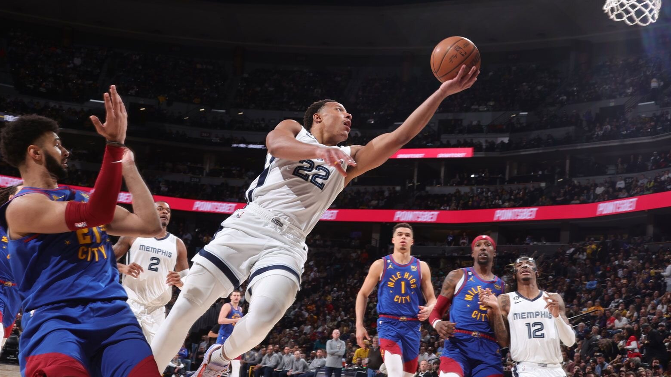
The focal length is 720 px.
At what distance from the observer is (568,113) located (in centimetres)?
3488

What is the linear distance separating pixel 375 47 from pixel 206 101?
1003cm

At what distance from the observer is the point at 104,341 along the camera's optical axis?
340cm

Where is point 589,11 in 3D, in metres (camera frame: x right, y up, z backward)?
(11.68, 8.15, -33.73)

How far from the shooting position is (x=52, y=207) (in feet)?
11.1

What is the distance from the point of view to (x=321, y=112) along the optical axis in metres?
5.77

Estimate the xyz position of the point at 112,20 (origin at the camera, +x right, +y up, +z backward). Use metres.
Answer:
(-12.38, 9.32, -39.68)

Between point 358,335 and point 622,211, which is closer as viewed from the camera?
point 358,335

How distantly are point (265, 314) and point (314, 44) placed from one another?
3708 cm

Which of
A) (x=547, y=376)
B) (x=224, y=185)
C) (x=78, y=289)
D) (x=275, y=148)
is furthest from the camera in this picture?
(x=224, y=185)

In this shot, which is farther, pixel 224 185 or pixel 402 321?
pixel 224 185

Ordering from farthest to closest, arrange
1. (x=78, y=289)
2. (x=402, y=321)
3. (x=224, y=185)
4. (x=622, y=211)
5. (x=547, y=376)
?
(x=224, y=185) > (x=622, y=211) > (x=402, y=321) > (x=547, y=376) > (x=78, y=289)

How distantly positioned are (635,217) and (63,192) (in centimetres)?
3128

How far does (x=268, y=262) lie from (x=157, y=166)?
1416 inches

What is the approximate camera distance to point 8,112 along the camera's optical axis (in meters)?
35.5

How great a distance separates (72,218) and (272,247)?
198 centimetres

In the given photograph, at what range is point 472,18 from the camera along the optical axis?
118 ft

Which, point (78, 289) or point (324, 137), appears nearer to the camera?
point (78, 289)

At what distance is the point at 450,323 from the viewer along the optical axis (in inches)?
285

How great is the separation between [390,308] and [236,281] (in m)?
4.00

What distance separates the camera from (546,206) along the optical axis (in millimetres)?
31149

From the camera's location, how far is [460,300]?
25.0 ft

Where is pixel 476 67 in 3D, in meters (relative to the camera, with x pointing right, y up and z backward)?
(1.03, 0.88, -5.31)
